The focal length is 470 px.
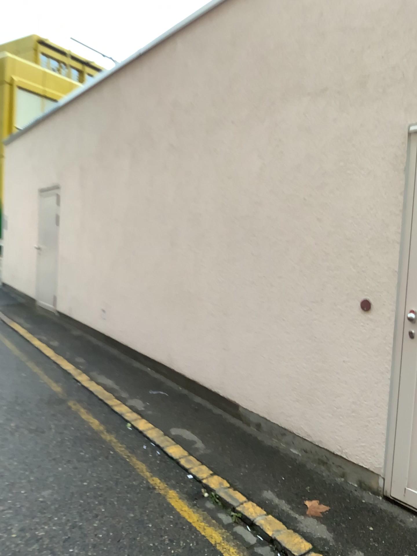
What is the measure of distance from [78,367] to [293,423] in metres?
2.60

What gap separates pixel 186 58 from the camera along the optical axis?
173 inches

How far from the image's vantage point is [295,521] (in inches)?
97.0

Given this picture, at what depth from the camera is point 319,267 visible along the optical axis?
3.08 metres

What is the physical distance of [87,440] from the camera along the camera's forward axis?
3.28 metres

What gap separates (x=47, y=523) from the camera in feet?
7.64

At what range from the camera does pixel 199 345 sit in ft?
13.7

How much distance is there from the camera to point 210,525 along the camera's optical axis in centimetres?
244

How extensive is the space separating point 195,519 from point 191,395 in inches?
69.4

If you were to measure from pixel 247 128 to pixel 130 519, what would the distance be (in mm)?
2813

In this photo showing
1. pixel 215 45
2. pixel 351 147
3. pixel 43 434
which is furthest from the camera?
pixel 215 45

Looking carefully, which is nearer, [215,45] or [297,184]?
[297,184]

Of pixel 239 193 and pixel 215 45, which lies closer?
pixel 239 193

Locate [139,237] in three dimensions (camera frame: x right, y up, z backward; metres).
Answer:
(-0.73, 0.38, -4.99)

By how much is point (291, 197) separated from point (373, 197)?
68 centimetres

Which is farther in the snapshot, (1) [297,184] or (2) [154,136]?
(2) [154,136]

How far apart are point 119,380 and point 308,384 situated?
2154 mm

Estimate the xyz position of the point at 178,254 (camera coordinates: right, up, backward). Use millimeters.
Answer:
(-281, 169, -4426)

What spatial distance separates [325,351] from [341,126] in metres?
1.44

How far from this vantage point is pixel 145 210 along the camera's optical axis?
488cm

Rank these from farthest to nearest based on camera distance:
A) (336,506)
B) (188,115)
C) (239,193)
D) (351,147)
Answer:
(188,115) > (239,193) > (351,147) > (336,506)

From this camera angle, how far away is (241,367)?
372cm

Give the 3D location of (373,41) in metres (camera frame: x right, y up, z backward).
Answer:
(0.98, 1.37, -2.76)
